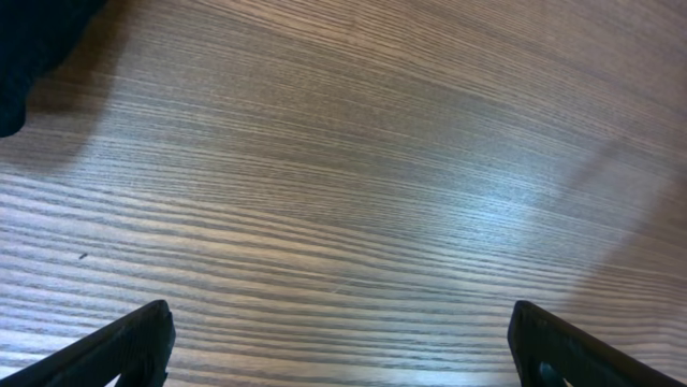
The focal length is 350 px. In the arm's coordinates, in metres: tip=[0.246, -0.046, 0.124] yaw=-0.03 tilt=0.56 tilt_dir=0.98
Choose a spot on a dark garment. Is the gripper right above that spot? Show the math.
Dark garment: pixel (41, 23)
Spot straight below the gripper: (274, 248)
Offset right in the picture: about -0.109 m
Offset up in the picture: about 0.110 m
Picture right, in the arm's axes = (cos(yaw), sin(yaw)) = (cos(-0.03), sin(-0.03)) = (1.000, -0.030)
Picture up, in the arm's axes = (-sin(yaw), cos(yaw)) = (0.030, 1.000)
Move = offset right * picture right + offset up * picture up = -0.109 * (1.000, -0.030) + 0.110 * (0.030, 1.000) = (-0.106, 0.113) m
Target = tip + move = (0.246, -0.046) + (-0.106, 0.113) = (0.140, 0.067) m
Distance to move = sqrt((-0.106)^2 + 0.113^2) = 0.155 m
Lined up (within 0.02 m)? 0.155 >= 0.02, so no
